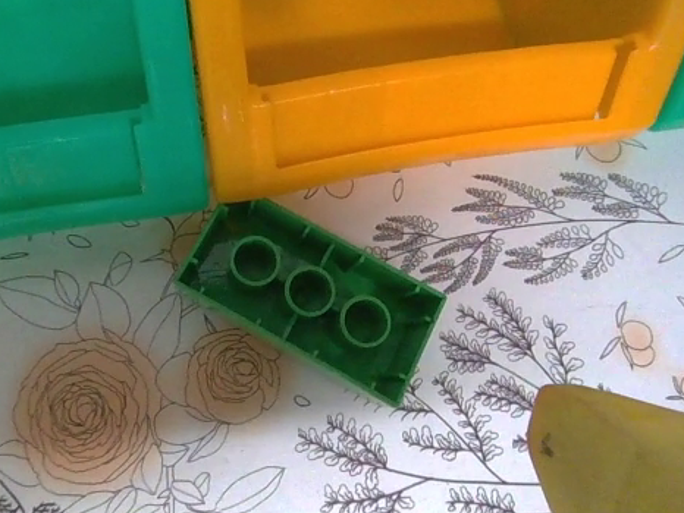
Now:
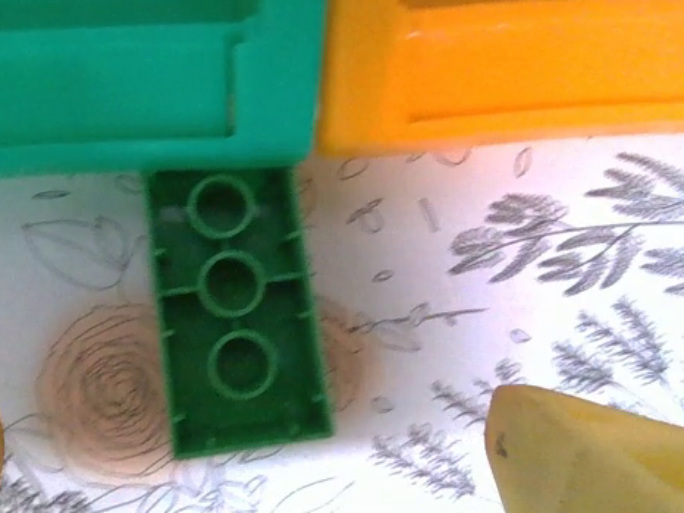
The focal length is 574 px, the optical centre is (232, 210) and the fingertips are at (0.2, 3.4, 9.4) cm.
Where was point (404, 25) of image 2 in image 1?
[256, 99]
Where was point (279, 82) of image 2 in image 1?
[171, 150]
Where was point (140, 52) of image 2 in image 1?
[65, 138]
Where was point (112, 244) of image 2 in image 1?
[68, 291]
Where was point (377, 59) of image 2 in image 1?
[241, 125]
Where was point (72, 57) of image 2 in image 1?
[14, 147]
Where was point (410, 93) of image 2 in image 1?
[273, 147]
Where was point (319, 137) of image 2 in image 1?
[213, 187]
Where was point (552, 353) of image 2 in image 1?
[440, 342]
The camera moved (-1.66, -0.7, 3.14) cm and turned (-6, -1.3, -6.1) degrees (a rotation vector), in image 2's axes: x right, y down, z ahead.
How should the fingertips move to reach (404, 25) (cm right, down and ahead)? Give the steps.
Same point in image 1: (256, 99)
Lens distortion: small
Without the rotation = (256, 99) rotated by (6, 1.3, 6.1) degrees = (285, 39)
Parallax in x = 285 − 404 = -119 px
Pixels from centre = 285 − 232 = 53 px
Depth = (focal length × move right − pixels from centre × move ahead) ÷ parallax = (574 × (-1.66) − 53 × 3.14) ÷ (-119) = (-952.84 − 166.42) ÷ (-119) = -1119.26 ÷ (-119) = 9.4 cm
Right of the camera = (x − centre x) × depth ÷ focal length = (404 − 232) × 9.4 ÷ 574 = 2.8 cm
Down from the camera = (y − centre y) × depth ÷ focal length = (25 − 210) × 9.4 ÷ 574 = -3.0 cm
From the fingertips = (right, down, depth) − fingertips = (2.8, -3.0, 9.4) − (0.2, 3.4, 9.4) = (2.6, -6.4, 0.0) cm
If I closed now, would that point be between the fingertips? no
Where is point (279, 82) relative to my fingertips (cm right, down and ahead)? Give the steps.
Same point in image 1: (171, 150)
Lens distortion: small
Without the rotation = (171, 150) rotated by (6, 1.3, 6.1) degrees = (193, 83)
Parallax in x = 193 − 279 = -86 px
Pixels from centre = 193 − 232 = -39 px
Depth = (focal length × move right − pixels from centre × move ahead) ÷ parallax = (574 × (-1.66) − (-39) × 3.14) ÷ (-86) = (-952.84 − (-122.46)) ÷ (-86) = -830.38 ÷ (-86) = 9.7 cm
Right of the camera = (x − centre x) × depth ÷ focal length = (279 − 232) × 9.7 ÷ 574 = 0.8 cm
Down from the camera = (y − centre y) × depth ÷ focal length = (82 − 210) × 9.7 ÷ 574 = -2.2 cm
From the fingertips = (right, down, depth) − fingertips = (0.8, -2.2, 9.7) − (0.2, 3.4, 9.4) = (0.6, -5.6, 0.3) cm
If I closed now, would that point be between the fingertips? no
